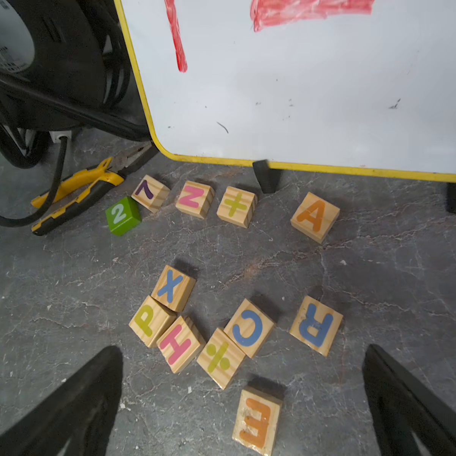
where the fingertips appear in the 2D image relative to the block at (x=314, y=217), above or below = below
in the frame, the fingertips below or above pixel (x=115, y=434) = above
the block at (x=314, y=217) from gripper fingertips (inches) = 5.7
